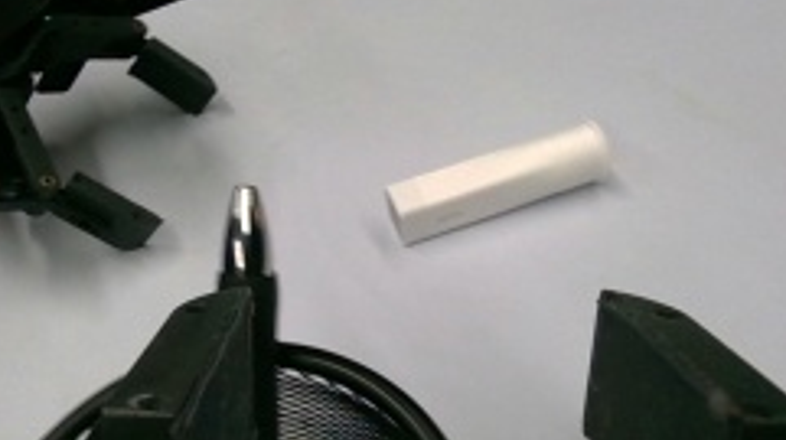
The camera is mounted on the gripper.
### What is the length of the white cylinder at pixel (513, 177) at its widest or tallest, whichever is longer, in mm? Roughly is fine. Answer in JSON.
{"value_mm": 89}

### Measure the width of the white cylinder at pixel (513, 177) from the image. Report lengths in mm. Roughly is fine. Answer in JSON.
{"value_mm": 24}

